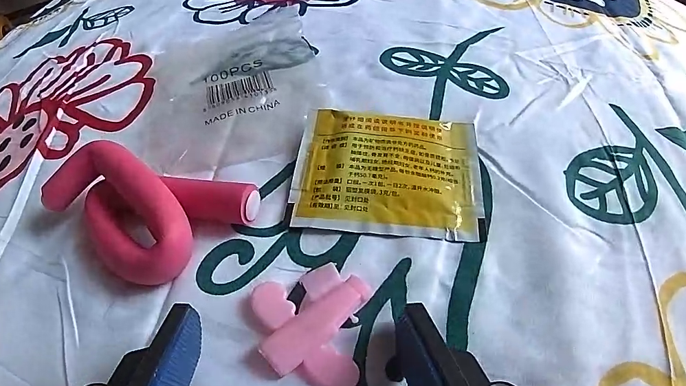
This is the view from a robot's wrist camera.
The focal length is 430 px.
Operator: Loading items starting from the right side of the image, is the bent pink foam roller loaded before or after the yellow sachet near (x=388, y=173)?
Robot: after
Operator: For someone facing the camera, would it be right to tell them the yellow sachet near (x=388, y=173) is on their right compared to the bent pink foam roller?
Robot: no
